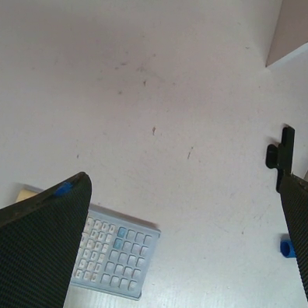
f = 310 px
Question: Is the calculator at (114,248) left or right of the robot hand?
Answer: left

